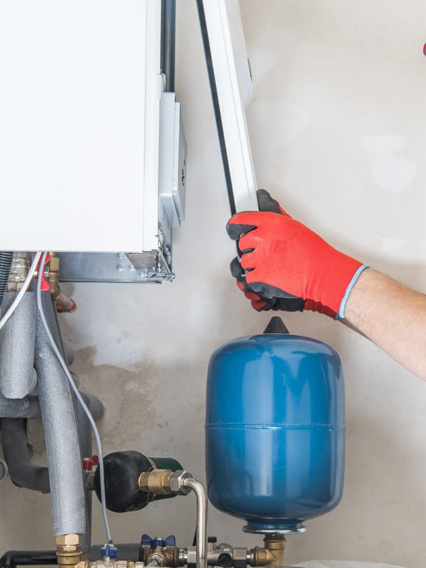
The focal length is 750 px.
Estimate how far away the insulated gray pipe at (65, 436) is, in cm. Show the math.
Edge pixels: (39, 310), (63, 534)
Actual span: about 32.3 cm
Span in the image = sqrt((63 - 39)^2 + (534 - 310)^2) = 225 px
Distance from the camera = focal length * actual span / span in the image = 750 * 32.3 / 225 = 107.7 cm
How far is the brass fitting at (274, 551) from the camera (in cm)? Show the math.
Edge pixels: (274, 534), (274, 566)
Actual span: about 5.4 cm
Span in the image = 566 - 534 = 32 px
Distance from the camera = focal length * actual span / span in the image = 750 * 5.4 / 32 = 126.6 cm
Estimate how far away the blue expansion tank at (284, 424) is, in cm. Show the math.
Edge pixels: (275, 316), (274, 533)
Actual span: about 34.8 cm
Span in the image = sqrt((275 - 274)^2 + (533 - 316)^2) = 217 px
Distance from the camera = focal length * actual span / span in the image = 750 * 34.8 / 217 = 120.3 cm
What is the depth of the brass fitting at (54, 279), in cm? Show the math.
Edge pixels: (50, 253), (73, 312)
Actual span: about 10.1 cm
Span in the image = sqrt((73 - 50)^2 + (312 - 253)^2) = 63 px
Distance from the camera = focal length * actual span / span in the image = 750 * 10.1 / 63 = 120.2 cm
